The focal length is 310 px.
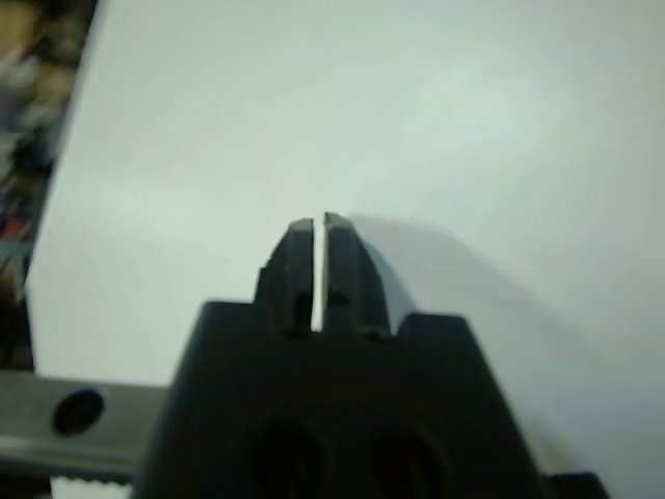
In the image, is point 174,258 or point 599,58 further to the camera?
point 174,258

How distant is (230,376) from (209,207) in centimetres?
15.0

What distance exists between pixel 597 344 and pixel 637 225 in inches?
1.12

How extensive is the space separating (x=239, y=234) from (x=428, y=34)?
4.55 inches

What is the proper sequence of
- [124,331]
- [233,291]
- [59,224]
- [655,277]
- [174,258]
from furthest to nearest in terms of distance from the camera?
[59,224], [124,331], [174,258], [233,291], [655,277]

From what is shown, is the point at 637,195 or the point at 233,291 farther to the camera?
the point at 233,291

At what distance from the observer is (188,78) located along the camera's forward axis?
0.676 feet

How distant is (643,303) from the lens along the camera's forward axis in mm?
65

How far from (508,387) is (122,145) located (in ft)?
1.085

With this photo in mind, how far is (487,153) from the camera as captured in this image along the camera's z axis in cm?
8.8

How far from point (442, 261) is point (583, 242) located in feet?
0.109

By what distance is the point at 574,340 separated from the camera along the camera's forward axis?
72mm

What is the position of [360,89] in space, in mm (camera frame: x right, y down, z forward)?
(18, -62, 118)

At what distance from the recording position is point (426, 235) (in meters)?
0.097

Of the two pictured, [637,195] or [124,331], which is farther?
[124,331]

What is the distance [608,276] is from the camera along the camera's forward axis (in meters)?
0.069

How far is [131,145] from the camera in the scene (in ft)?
0.872

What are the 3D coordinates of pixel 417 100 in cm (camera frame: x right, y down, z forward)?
(3.5, -5.1, 10.3)

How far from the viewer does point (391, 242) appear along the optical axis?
105 millimetres

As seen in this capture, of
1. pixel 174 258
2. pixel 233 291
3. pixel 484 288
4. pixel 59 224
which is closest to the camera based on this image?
pixel 484 288

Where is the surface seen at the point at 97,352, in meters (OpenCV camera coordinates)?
(-0.204, 0.096, 0.287)

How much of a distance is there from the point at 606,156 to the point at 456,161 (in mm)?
34

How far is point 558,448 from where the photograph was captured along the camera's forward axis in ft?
0.235
